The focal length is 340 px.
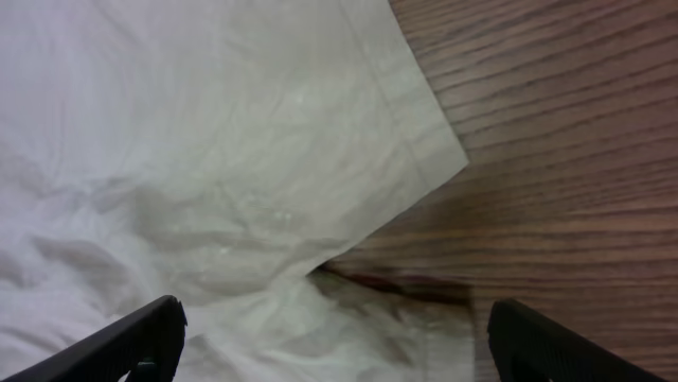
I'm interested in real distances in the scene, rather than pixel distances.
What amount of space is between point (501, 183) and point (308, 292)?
0.143 m

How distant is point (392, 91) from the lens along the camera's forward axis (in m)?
0.219

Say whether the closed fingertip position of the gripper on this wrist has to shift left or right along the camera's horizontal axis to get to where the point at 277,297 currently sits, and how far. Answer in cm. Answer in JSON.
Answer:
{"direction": "left", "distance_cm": 4.2}

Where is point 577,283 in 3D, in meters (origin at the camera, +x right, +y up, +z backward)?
(0.139, -0.054, -0.196)

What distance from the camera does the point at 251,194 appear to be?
0.254 meters

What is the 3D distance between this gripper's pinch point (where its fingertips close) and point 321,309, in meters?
0.146

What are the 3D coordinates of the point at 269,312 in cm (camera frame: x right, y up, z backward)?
(-4.8, -8.8, -24.7)

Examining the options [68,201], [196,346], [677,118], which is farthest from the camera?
[68,201]

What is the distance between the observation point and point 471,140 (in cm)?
20.8

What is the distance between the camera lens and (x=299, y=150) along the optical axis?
0.790 ft

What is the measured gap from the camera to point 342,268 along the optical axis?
0.780ft

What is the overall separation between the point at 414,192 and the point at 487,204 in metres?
0.044

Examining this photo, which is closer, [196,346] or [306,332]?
[306,332]

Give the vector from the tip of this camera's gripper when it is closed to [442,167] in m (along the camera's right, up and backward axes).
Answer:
(0.066, 0.049, -0.119)

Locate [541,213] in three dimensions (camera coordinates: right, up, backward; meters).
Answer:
(0.120, -0.014, -0.199)

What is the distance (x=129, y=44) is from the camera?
0.278 metres

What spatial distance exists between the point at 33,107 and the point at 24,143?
3.6 centimetres

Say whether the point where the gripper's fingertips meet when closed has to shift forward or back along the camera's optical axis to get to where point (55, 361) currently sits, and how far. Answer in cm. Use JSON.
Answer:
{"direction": "back", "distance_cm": 3.6}

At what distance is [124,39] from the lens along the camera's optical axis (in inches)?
10.97

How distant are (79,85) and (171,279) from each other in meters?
0.187

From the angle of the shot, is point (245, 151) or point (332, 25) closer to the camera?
point (332, 25)

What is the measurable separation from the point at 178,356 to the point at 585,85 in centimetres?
22.9

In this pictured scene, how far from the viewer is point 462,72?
0.206 meters

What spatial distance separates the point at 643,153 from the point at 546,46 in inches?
3.06

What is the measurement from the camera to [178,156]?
27.1 centimetres

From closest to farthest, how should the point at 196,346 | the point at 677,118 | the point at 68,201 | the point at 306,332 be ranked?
the point at 677,118, the point at 306,332, the point at 196,346, the point at 68,201
